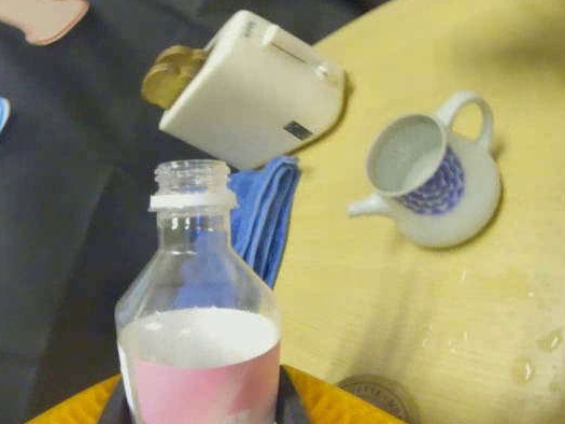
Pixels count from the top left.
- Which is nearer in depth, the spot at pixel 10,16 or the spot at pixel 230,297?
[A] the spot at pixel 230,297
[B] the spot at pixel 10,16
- A
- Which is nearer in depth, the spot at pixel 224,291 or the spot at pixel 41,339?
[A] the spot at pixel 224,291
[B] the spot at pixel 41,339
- A
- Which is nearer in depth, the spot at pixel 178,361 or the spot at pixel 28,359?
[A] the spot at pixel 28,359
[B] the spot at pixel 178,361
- B
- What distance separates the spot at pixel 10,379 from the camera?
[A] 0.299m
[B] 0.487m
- A
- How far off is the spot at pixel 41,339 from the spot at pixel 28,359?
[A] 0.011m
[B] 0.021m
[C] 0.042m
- C
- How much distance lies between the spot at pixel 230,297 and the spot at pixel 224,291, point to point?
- 0.003m
